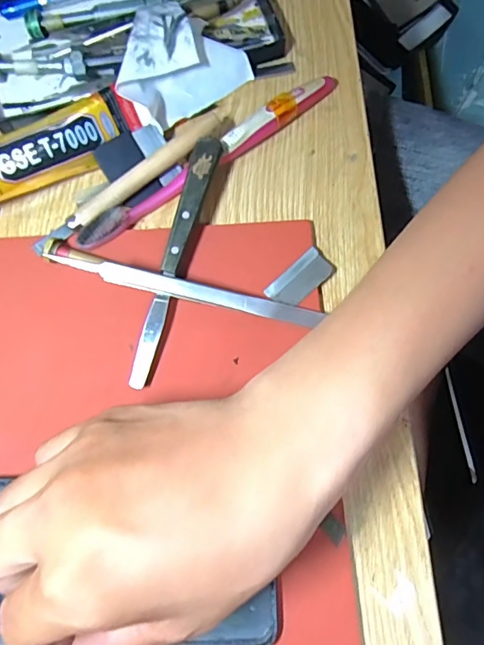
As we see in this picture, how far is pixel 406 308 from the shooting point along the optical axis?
19.5cm

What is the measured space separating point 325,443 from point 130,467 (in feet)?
0.23

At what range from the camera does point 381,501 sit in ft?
0.79

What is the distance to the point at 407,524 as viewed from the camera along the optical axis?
239 millimetres

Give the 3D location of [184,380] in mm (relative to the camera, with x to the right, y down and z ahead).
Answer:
(-30, 30, 255)

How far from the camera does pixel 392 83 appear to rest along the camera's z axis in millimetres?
682

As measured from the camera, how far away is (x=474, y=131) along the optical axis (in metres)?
0.37

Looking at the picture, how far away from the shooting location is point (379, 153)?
36.4 cm

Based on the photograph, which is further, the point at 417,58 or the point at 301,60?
the point at 417,58

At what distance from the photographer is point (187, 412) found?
0.19 meters

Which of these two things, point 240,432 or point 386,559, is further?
point 386,559

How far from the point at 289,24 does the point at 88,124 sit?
0.16m

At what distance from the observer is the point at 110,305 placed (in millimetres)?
269

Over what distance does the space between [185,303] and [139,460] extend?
10.5cm

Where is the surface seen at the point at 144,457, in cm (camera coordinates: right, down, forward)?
(-3.4, 4.8, 17.3)

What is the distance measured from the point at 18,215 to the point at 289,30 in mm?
217

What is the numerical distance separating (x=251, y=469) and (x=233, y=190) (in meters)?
0.18

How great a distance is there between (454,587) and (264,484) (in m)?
0.26

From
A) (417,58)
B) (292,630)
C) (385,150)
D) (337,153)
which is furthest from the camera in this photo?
(417,58)

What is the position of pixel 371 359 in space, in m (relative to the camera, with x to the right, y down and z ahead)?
(0.051, 0.014, 0.187)

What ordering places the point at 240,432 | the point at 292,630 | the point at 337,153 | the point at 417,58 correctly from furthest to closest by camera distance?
the point at 417,58 → the point at 337,153 → the point at 292,630 → the point at 240,432

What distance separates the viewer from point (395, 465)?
246 mm

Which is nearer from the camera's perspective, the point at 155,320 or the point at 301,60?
the point at 155,320
